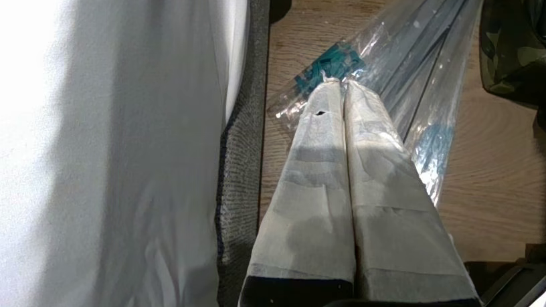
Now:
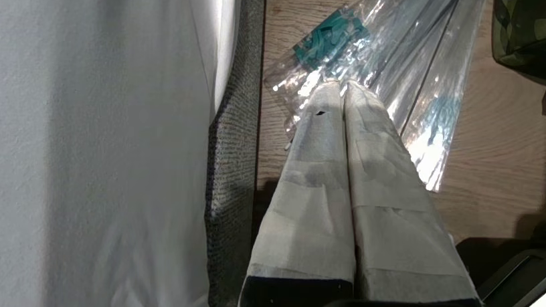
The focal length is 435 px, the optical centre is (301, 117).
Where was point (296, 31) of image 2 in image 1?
[297, 64]
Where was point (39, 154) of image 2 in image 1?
[106, 107]
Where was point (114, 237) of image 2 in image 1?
[150, 197]
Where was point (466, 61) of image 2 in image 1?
[457, 91]
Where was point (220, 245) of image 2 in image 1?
[229, 247]
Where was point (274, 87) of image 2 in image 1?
[277, 115]
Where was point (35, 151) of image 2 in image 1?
[103, 104]
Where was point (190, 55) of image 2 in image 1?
[209, 63]
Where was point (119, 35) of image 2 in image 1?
[161, 31]
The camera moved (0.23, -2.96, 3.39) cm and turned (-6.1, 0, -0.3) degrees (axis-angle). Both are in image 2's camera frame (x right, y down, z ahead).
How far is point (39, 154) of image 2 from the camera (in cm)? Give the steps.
In image 1: (106, 107)
Lens distortion: small
With the camera's turn undone = (106, 107) rotated by (6.1, 0, 0.3) degrees = (105, 59)
Shift in y = 59 - 154 = -95 px
Pixels from centre = 59 - 117 = -58 px
Depth = (focal length × move down - pixels from centre × move ahead) / shift = (435 × (-2.96) - (-58) × 3.39) / (-95) = (-1287.6 - (-196.62)) / (-95) = -1090.98 / (-95) = 11.5 cm
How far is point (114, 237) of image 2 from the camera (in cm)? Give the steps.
In image 1: (150, 197)
Lens distortion: small
With the camera's turn undone = (150, 197) rotated by (6.1, 0, 0.3) degrees = (152, 149)
Shift in y = 149 - 237 = -88 px
Pixels from centre = 149 - 117 = 32 px
Depth = (focal length × move down - pixels from centre × move ahead) / shift = (435 × (-2.96) - 32 × 3.39) / (-88) = (-1287.6 - 108.48) / (-88) = -1396.08 / (-88) = 15.9 cm
